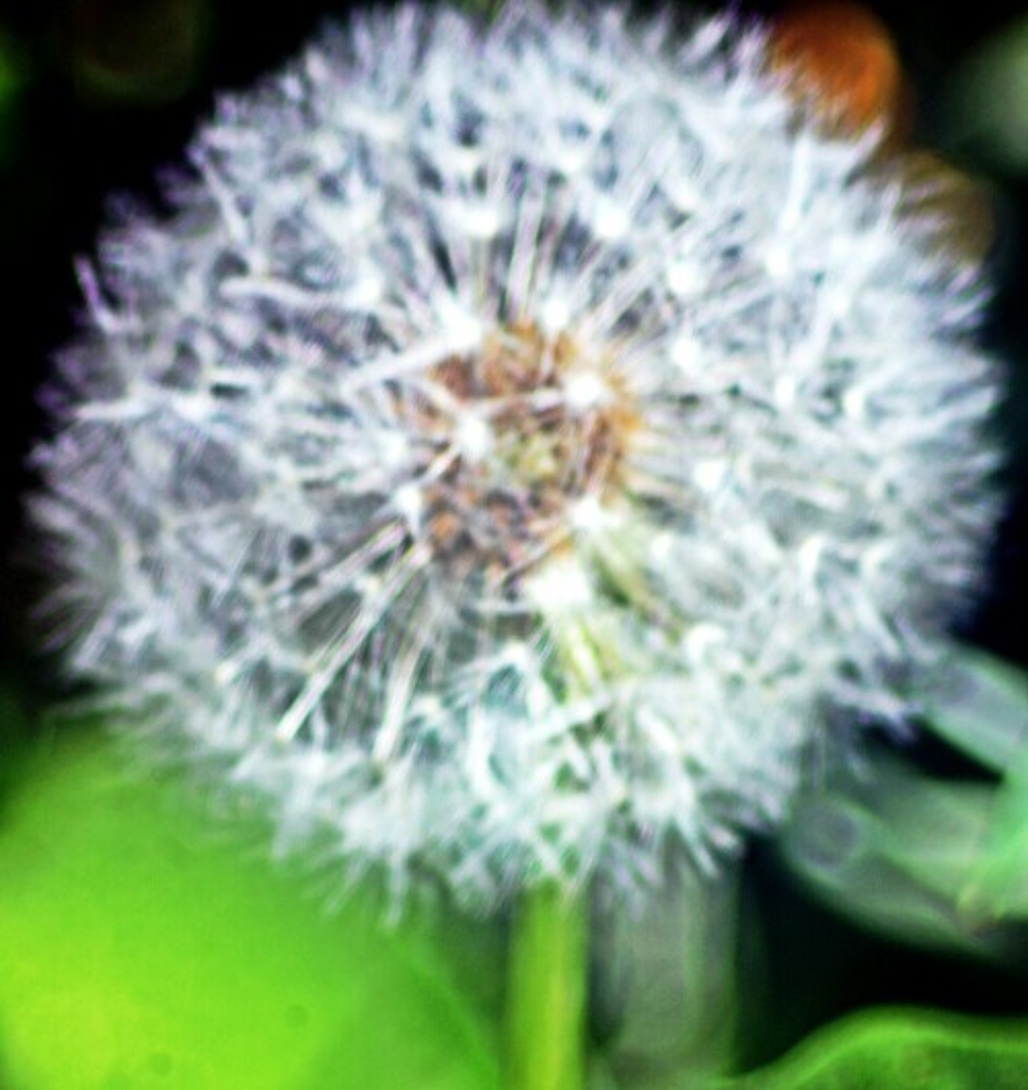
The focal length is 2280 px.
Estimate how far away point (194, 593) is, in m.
0.103
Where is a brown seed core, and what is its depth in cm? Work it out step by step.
Location: (515, 447)
Edges: (459, 566), (566, 334)
Apparent span = sqrt((566 - 459)**2 + (566 - 334)**2) = 255 px
Real span ~ 1.1 cm
Depth = focal length * real span / apparent span = 2280 * 1.1 / 255 = 9.8 cm
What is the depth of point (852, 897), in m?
0.125
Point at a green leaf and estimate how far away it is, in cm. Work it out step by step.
Location: (899, 854)
Edges: (798, 798), (1010, 936)
Apparent span = sqrt((1010 - 798)**2 + (936 - 798)**2) = 253 px
Real span ~ 1.4 cm
Depth = focal length * real span / apparent span = 2280 * 1.4 / 253 = 12.6 cm
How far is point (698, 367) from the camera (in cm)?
10.0
